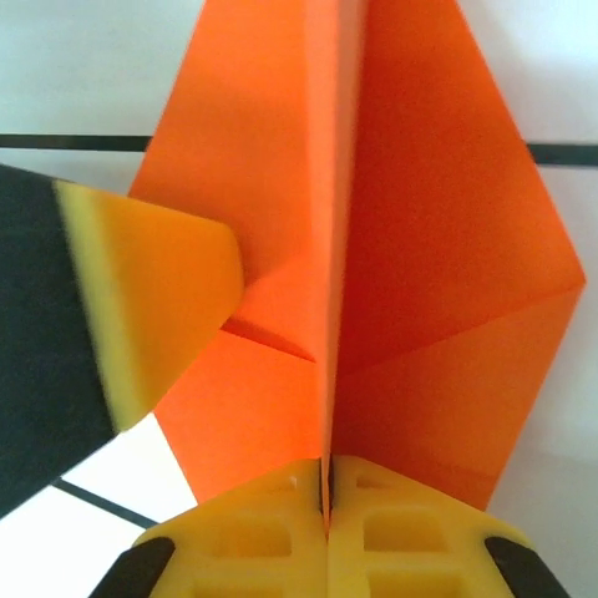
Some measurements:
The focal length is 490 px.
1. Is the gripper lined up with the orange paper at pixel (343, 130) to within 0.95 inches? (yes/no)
No
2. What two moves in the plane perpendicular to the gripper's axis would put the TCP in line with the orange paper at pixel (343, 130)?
Right by 0.1 inches; up by 2.4 inches
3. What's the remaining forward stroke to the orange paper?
About 1.4 inches
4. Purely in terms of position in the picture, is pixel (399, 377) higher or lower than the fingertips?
Higher
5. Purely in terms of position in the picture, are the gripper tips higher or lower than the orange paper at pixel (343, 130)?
Lower
